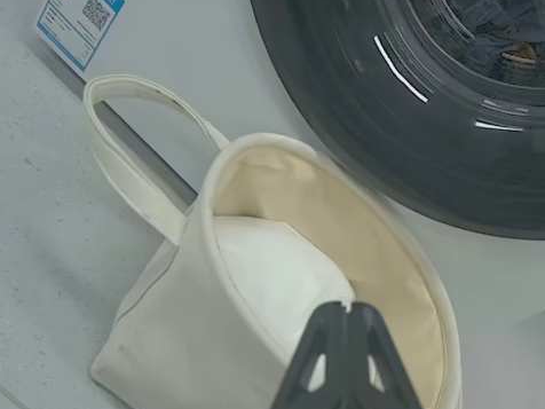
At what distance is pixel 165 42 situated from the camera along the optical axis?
59.8 cm

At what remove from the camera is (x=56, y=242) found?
0.569 metres

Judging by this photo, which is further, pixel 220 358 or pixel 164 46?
pixel 164 46

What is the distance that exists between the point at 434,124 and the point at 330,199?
0.142 metres

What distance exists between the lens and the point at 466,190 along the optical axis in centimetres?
49.2

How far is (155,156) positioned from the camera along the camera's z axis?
68.5 centimetres

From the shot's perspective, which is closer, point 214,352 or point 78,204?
point 214,352

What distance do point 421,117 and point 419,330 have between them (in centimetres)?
22.3

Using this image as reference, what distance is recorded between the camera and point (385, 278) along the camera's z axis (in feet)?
1.987

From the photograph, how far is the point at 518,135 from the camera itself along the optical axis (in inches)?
18.86

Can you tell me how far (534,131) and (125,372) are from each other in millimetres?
415

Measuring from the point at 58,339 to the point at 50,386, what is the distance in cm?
4.3

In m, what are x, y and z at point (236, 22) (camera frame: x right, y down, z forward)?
(-0.032, -0.171, 0.553)

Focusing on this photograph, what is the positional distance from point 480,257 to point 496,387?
47.1 cm

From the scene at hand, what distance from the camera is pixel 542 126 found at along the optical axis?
478 mm

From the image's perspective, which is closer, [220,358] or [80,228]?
[220,358]

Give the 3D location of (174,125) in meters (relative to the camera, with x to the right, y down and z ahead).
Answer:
(-0.104, -0.084, 0.641)

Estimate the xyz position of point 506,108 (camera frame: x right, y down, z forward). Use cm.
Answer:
(21.7, -9.0, 49.8)

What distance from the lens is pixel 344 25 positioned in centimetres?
48.6

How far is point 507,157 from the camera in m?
0.476

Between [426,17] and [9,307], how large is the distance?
452mm
